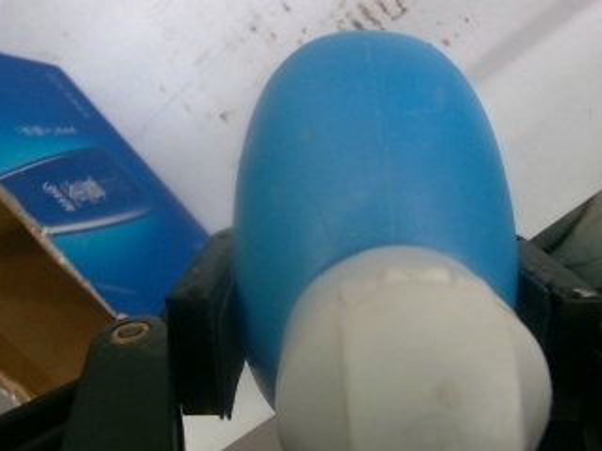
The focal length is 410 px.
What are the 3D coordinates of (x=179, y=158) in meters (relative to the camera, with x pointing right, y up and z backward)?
(-0.108, 0.060, -0.374)

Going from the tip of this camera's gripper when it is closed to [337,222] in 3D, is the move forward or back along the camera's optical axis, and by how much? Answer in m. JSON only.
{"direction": "back", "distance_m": 0.040}

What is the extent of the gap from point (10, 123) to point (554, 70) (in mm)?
396

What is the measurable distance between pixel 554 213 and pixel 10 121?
419 mm

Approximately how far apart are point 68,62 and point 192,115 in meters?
0.116

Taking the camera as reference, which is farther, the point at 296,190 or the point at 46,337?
the point at 46,337

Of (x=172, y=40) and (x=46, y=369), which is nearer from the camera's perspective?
(x=46, y=369)

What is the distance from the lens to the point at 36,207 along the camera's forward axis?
0.773 ft

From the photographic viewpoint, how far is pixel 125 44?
0.354m

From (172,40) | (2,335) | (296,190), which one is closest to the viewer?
(296,190)

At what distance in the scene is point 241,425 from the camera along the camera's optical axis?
1.450 ft

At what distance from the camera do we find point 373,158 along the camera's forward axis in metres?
0.074

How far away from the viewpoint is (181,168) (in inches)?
14.80

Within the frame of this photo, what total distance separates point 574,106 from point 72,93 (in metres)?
0.420

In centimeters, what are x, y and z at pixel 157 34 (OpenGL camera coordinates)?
(-12.0, 16.1, -34.9)

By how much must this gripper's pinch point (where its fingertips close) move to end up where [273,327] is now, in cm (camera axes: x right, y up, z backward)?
(-2.1, -1.2, 3.6)

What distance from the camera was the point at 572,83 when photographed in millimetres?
321

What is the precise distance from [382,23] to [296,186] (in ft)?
0.992

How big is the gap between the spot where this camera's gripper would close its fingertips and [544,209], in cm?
31.0

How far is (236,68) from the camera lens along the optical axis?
348 mm

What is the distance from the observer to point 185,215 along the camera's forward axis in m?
0.375

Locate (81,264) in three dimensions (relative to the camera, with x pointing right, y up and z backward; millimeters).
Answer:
(-124, -22, -239)

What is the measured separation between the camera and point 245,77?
1.147 feet

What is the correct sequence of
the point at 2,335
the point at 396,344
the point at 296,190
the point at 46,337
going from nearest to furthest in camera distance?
the point at 396,344 < the point at 296,190 < the point at 2,335 < the point at 46,337

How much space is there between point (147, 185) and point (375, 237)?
0.320 meters

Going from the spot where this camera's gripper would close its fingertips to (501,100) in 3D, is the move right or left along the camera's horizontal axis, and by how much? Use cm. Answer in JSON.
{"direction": "right", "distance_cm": 15.1}
